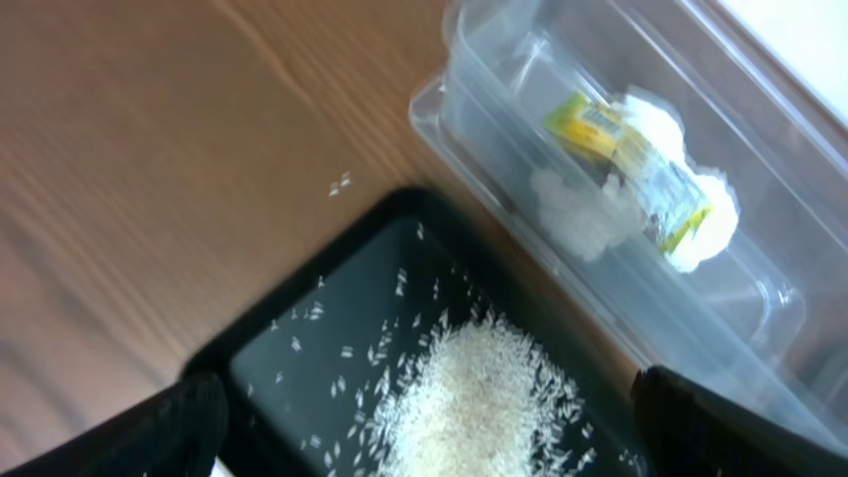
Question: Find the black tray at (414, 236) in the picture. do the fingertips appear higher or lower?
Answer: lower

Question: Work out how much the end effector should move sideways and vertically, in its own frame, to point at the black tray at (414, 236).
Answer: left 9 mm, down 59 mm

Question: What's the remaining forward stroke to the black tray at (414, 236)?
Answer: 203 mm

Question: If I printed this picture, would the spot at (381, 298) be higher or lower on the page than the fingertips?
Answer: higher

